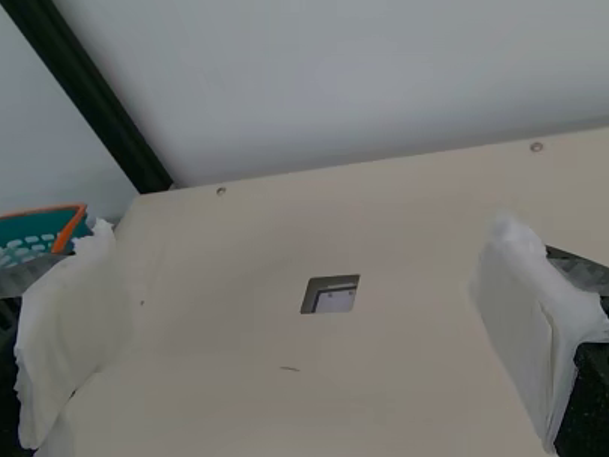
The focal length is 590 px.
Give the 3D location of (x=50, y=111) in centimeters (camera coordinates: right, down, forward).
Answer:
(-37.9, -17.3, 91.2)

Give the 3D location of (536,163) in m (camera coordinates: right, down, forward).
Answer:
(0.265, -0.075, 0.666)

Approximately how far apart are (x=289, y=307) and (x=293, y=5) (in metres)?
0.357

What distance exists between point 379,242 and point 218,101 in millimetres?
327

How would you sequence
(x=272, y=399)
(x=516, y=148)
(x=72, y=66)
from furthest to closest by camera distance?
(x=72, y=66)
(x=516, y=148)
(x=272, y=399)

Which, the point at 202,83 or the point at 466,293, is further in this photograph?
the point at 202,83

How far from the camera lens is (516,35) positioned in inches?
26.47

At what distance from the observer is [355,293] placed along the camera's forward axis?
63.1cm

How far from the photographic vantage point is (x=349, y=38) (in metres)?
0.728

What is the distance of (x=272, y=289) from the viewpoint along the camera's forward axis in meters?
0.685

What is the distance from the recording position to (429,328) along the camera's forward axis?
1.849 feet

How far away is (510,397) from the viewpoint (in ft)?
1.585

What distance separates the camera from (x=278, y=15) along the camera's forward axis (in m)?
0.732

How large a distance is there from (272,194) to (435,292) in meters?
0.305

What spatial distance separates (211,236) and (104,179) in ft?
0.958

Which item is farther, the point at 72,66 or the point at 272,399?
the point at 72,66

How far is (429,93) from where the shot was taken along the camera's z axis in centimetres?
74.9

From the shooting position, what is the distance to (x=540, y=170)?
655 millimetres

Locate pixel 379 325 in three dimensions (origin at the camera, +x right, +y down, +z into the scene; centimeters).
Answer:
(7.6, 9.8, 59.0)

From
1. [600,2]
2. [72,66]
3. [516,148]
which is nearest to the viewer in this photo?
[600,2]

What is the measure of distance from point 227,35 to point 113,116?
217mm

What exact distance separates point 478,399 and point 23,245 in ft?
2.588

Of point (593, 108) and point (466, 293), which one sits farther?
point (593, 108)
